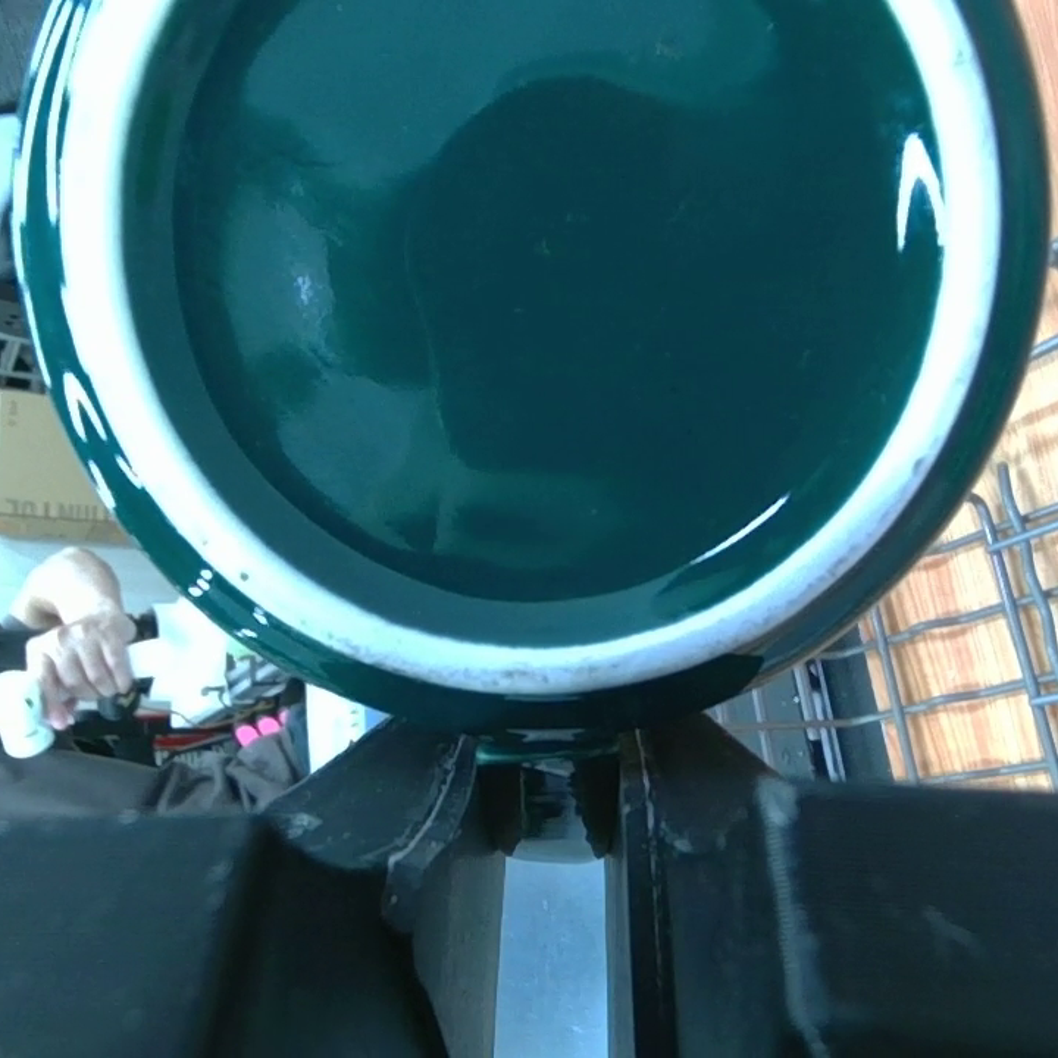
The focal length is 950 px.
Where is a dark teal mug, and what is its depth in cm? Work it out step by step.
Pixel: (531, 288)
Edges: (46, 370), (1021, 370)
Apparent size = 1021 - 46 = 975 px
Actual size ≈ 8.8 cm
Depth = focal length × actual size / apparent size = 950 × 8.8 / 975 = 8.6 cm
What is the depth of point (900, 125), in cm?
8.4
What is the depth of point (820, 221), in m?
0.087
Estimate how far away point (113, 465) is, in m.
0.084
